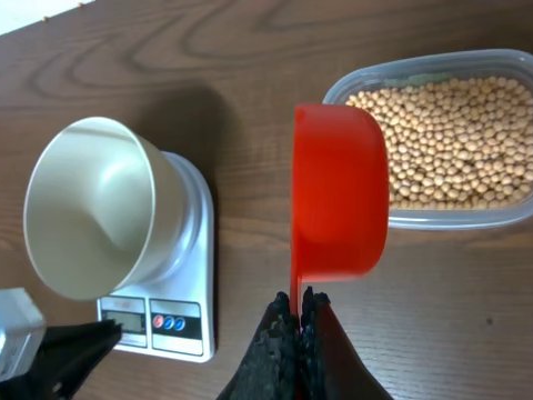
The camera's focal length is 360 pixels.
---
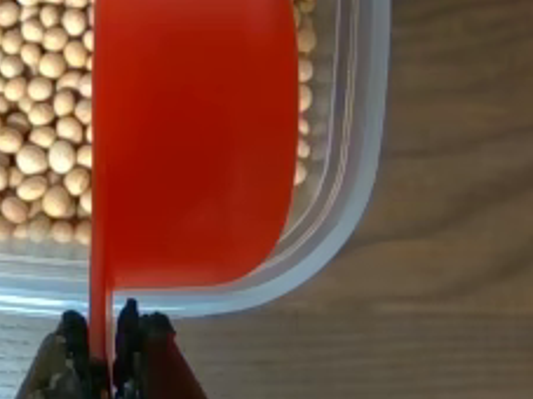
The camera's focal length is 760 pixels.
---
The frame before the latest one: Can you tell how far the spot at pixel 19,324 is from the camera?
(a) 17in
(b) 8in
(b) 8in
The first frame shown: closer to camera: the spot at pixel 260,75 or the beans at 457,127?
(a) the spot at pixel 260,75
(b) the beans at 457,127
(b) the beans at 457,127
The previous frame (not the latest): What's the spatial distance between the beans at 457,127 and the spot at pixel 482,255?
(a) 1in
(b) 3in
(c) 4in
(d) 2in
(c) 4in
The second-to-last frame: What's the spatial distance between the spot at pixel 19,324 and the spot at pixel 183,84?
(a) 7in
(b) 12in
(b) 12in
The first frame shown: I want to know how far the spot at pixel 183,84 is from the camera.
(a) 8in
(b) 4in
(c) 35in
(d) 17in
(d) 17in
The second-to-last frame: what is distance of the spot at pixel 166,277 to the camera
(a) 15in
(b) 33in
(a) 15in
